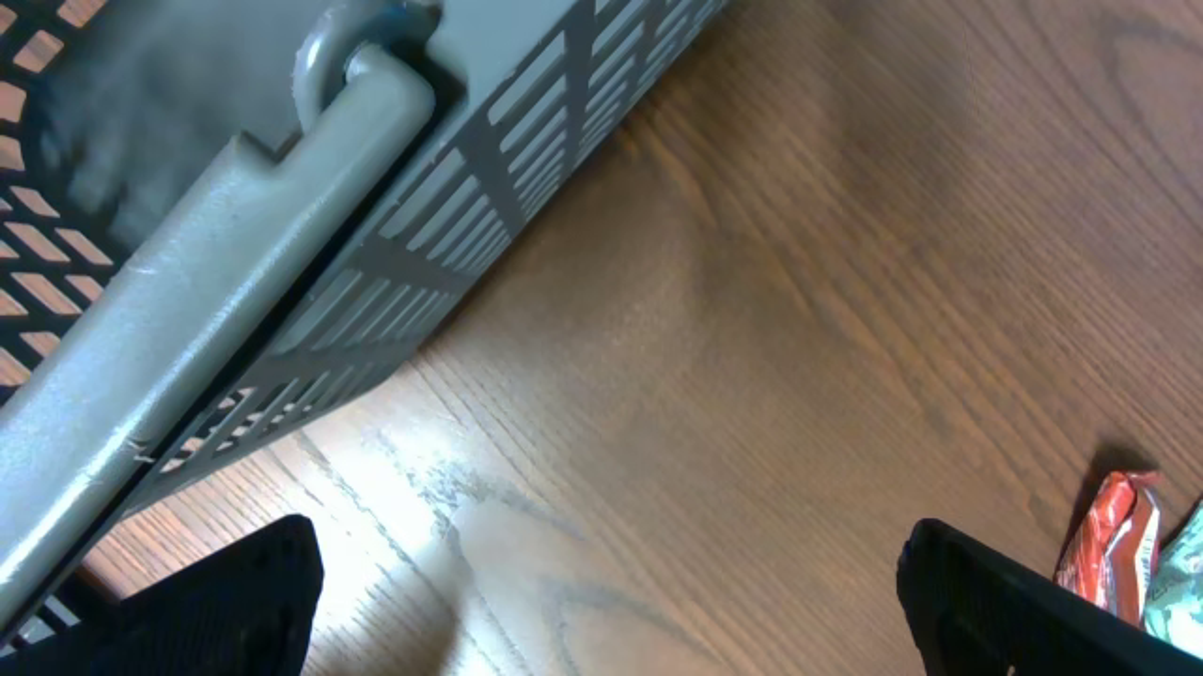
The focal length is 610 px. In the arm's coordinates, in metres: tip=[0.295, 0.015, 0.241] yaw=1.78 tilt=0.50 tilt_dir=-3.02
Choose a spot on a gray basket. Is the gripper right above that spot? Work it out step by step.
Gray basket: at (194, 322)
Going straight down, the gripper lands at: (581, 418)
Error right in the picture ≈ -0.068 m
Error up in the picture ≈ 0.036 m
Picture right, in the arm's axes = (cos(yaw), sin(yaw)) = (cos(1.78), sin(1.78)) = (-0.208, 0.978)
Picture up, in the arm's axes = (-sin(yaw), cos(yaw)) = (-0.978, -0.208)
Move = error right * picture right + error up * picture up = -0.068 * (-0.208, 0.978) + 0.036 * (-0.978, -0.208) = (-0.021, -0.074) m
New position = tip + move = (0.295, 0.015) + (-0.021, -0.074) = (0.274, -0.059) m
Distance to move = sqrt((-0.021)^2 + (-0.074)^2) = 0.077 m
Lined up (within 0.02 m)? 0.077 >= 0.02, so no
